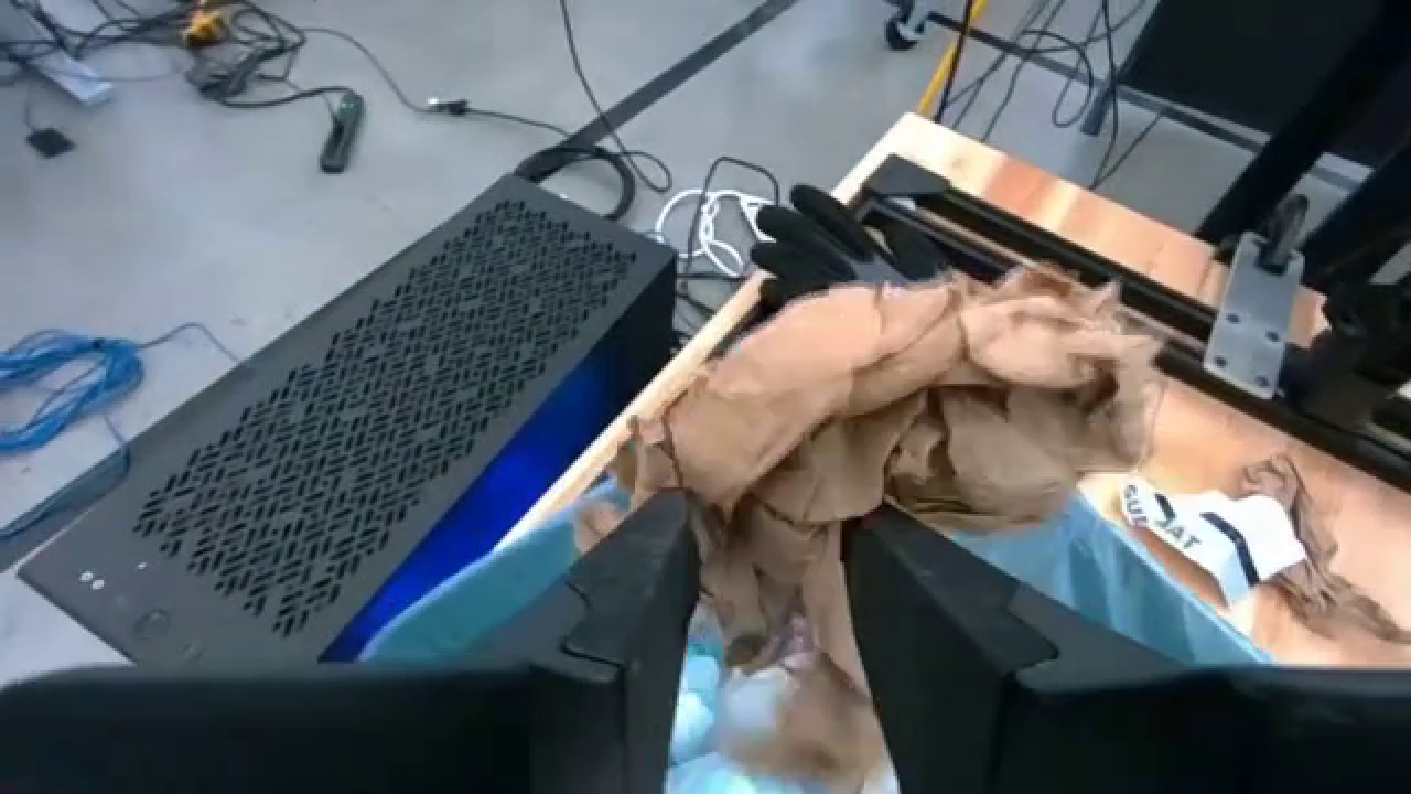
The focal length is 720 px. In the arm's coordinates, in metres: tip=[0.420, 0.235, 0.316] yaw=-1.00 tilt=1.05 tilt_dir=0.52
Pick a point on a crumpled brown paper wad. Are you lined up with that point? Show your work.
Crumpled brown paper wad: at (927, 398)
Where the gripper would land if it went straight down: (777, 531)
Offset right in the picture ~ 0.021 m
Offset up in the picture ~ 0.015 m
Picture right, in the arm's axes = (cos(yaw), sin(yaw)) = (cos(-1.00), sin(-1.00)) = (0.540, -0.841)
Picture up, in the arm's axes = (-sin(yaw), cos(yaw)) = (0.841, 0.540)
Move = offset right * picture right + offset up * picture up = 0.021 * (0.540, -0.841) + 0.015 * (0.841, 0.540) = (0.024, -0.010) m
New position = tip + move = (0.420, 0.235) + (0.024, -0.010) = (0.444, 0.225) m
Distance to move = sqrt(0.024**2 + (-0.010)**2) = 0.026 m
Lined up (within 0.02 m)? 0.026 >= 0.02, so no
